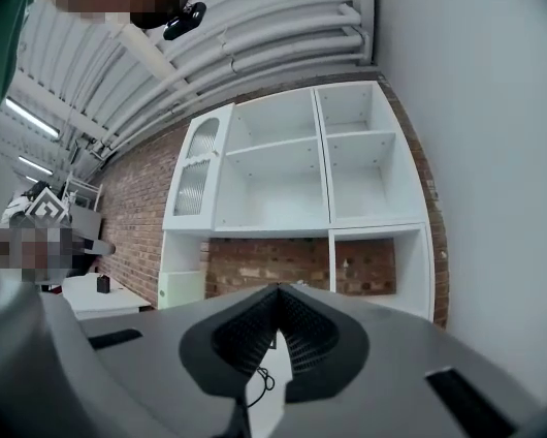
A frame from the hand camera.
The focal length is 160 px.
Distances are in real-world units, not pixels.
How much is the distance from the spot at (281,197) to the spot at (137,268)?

145.7 cm.

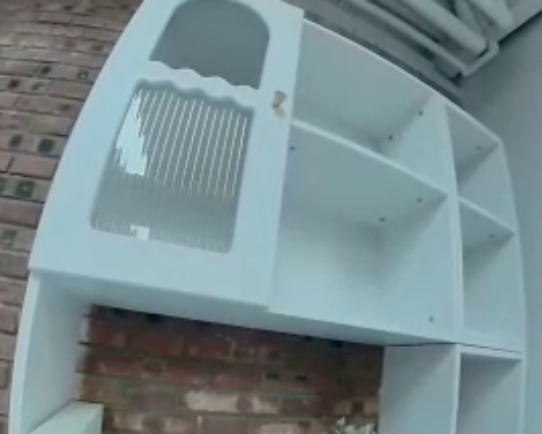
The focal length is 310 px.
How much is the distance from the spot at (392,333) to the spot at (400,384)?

24.0 cm.

